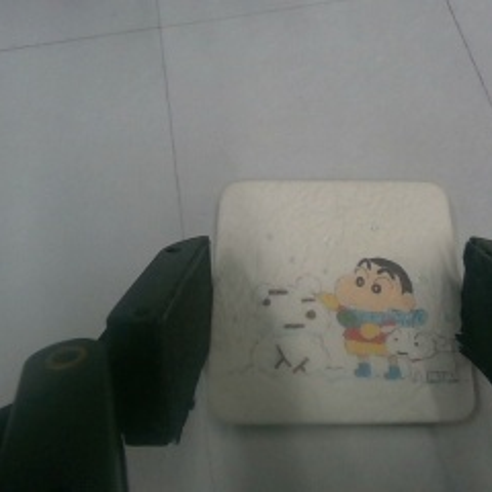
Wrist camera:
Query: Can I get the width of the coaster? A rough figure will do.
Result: About 5 centimeters.
